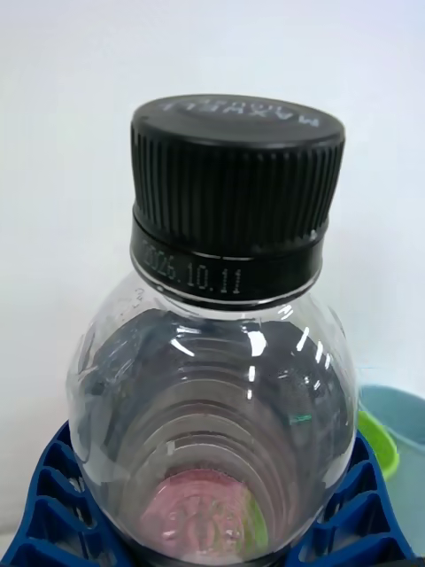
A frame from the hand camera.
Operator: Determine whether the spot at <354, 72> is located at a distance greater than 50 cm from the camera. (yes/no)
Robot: no
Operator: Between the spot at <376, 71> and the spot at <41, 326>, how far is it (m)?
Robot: 0.462 m
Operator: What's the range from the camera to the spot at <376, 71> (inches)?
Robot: 15.4 in
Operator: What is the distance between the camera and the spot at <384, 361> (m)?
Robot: 0.530 m
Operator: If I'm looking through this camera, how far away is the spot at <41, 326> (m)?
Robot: 0.355 m
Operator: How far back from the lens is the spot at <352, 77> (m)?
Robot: 0.385 m
